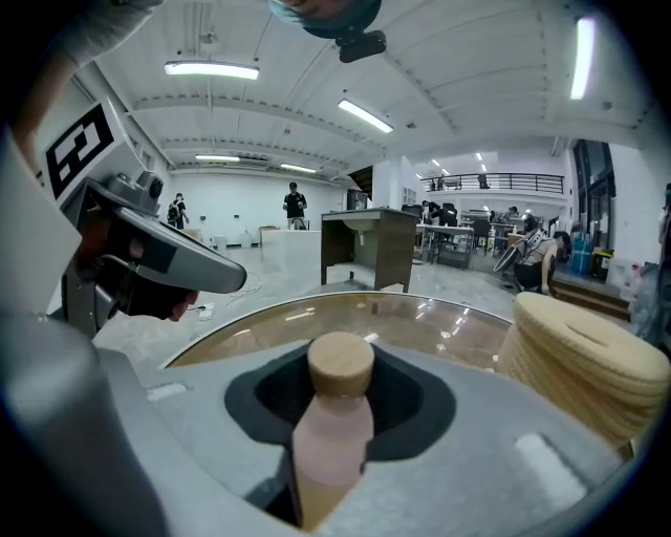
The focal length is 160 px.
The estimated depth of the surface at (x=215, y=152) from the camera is 319.9 centimetres.
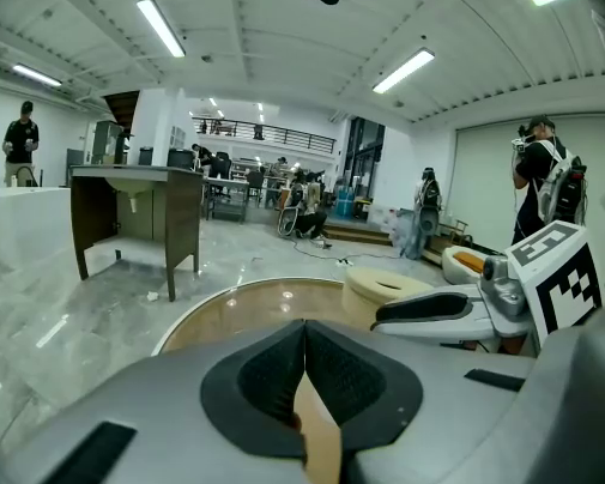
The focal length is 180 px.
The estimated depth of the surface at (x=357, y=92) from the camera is 284.9 centimetres.
